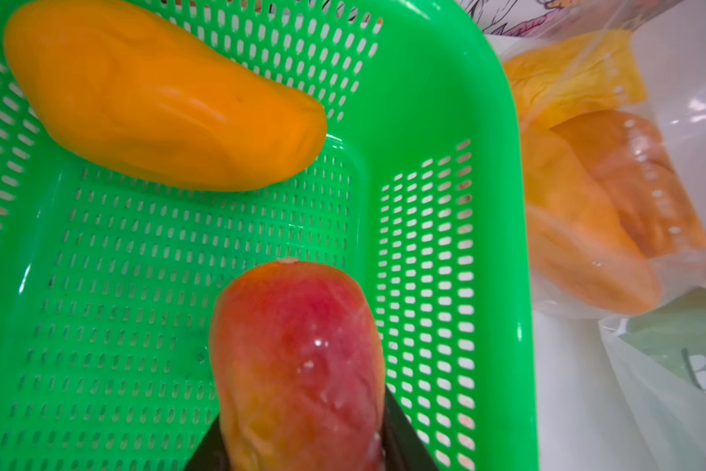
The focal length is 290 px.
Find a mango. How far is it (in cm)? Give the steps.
Location: (295, 338)
Edges: (215, 383), (383, 381)
Apparent size = √((383 − 215)² + (383 − 381)²) = 168 px
Actual size ≈ 4.3 cm
Depth = focal length × actual size ÷ apparent size = 290 × 4.3 ÷ 168 = 7.4 cm
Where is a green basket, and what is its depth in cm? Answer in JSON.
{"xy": [70, 264], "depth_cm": 16.2}
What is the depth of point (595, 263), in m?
0.186
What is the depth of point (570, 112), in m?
0.187
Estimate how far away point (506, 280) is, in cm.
13.1
